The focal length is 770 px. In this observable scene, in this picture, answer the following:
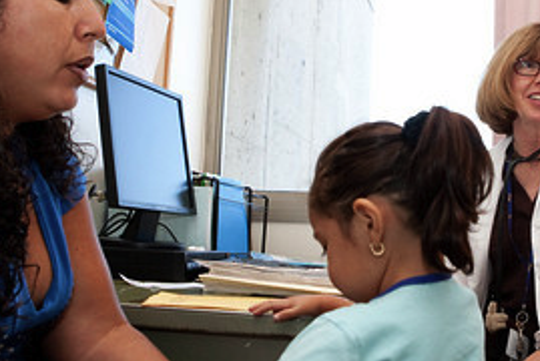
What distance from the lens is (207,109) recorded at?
9.87ft

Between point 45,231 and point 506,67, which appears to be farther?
point 506,67

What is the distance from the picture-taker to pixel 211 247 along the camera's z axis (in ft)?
7.19

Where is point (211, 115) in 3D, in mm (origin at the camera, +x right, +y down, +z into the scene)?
(-214, -250, 3004)

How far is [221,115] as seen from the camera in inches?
119

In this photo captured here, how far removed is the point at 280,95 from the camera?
306 cm

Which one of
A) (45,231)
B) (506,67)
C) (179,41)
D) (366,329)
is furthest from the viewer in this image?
(179,41)

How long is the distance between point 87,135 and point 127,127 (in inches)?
16.5

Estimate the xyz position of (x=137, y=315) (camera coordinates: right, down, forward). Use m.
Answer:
(-0.19, 0.20, 1.21)

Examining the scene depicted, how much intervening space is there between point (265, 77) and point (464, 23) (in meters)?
0.81

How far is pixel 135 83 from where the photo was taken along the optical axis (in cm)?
180

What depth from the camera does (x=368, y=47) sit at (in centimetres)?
309

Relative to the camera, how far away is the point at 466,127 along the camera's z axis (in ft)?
2.96

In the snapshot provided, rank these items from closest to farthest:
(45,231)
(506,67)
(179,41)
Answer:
(45,231) → (506,67) → (179,41)

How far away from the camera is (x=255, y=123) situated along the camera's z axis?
3046mm

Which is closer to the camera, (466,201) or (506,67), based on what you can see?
(466,201)

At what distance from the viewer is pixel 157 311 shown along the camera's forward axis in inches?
47.4

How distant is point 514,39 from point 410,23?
1295 mm

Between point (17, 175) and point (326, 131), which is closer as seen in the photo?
point (17, 175)

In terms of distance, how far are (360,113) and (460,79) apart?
42 cm

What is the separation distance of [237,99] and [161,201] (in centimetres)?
127

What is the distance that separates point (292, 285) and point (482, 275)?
0.56m

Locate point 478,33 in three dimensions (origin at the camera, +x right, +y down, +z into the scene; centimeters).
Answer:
(81, -58, 293)
